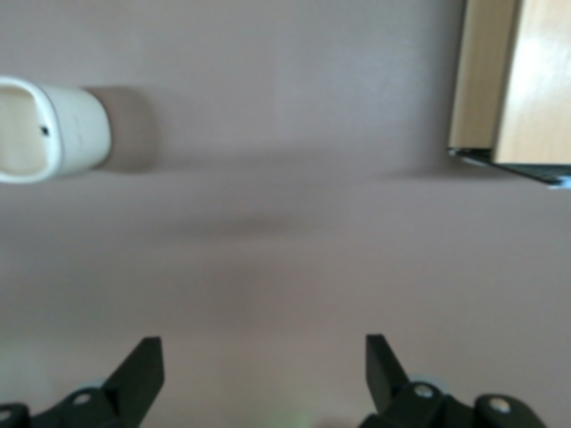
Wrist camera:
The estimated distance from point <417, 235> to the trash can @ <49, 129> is 53.3 centimetres.
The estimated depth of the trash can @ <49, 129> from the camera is 42.3 centimetres.
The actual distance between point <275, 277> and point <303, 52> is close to 35.9 centimetres.
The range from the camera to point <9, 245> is 63.8 centimetres.
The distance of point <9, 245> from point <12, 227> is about 3.9 centimetres.
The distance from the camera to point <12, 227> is 62.5 centimetres.
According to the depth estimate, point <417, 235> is 54.4 centimetres from the camera.
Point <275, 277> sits 59.4 centimetres from the camera.
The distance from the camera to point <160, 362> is 14.6 centimetres.
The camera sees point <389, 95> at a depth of 48.9 centimetres.
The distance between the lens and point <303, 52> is 48.5 centimetres.
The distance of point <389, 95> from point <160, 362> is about 45.9 centimetres.
